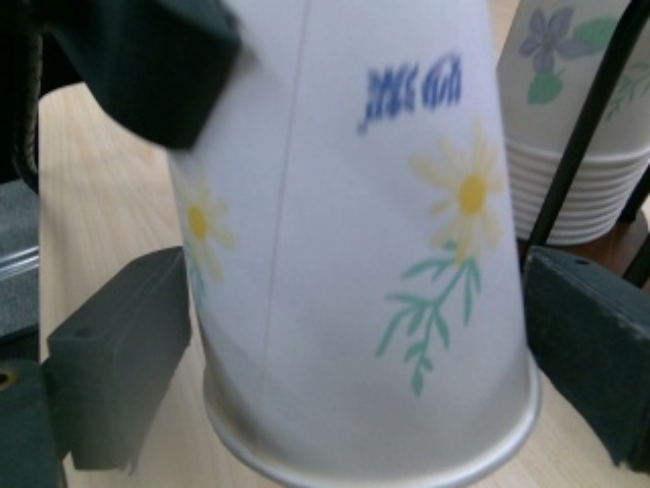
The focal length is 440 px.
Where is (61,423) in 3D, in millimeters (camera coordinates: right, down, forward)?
(-40, 27, 65)

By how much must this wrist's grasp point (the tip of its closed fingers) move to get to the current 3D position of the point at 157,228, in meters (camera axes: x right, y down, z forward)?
(-0.098, -0.015, 0.128)

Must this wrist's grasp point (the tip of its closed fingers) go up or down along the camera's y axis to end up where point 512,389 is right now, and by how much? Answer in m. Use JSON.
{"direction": "down", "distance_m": 0.019}

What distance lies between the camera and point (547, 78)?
0.160 meters

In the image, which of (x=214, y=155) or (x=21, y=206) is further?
(x=21, y=206)

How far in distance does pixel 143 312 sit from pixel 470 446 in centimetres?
6.0

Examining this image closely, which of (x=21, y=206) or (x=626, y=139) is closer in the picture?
(x=626, y=139)

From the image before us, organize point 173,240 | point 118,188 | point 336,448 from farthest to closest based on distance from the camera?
point 118,188, point 173,240, point 336,448

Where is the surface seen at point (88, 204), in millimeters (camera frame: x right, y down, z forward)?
(-142, -24, 261)

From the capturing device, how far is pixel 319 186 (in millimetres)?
68

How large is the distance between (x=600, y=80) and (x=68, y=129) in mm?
346

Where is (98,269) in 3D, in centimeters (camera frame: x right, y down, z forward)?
(-11.5, 1.3, 22.1)

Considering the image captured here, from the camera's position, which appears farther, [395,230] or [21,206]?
[21,206]

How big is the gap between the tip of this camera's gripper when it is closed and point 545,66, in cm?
11.2

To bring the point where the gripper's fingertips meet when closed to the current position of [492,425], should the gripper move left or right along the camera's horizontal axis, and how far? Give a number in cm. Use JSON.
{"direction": "right", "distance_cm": 2.3}

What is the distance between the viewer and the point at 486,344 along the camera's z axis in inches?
2.79

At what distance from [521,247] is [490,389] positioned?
14.5cm

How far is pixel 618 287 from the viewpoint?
7.8 cm

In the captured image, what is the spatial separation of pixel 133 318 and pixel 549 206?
15.1 centimetres

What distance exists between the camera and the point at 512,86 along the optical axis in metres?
0.173

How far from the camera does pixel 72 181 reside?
27.9 centimetres

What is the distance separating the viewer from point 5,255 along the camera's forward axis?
4.018 ft

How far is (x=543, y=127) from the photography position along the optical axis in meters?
0.169

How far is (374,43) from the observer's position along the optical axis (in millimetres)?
61

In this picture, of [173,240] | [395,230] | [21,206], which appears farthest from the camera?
[21,206]

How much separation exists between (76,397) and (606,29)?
176mm

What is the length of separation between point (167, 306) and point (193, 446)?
0.093 meters
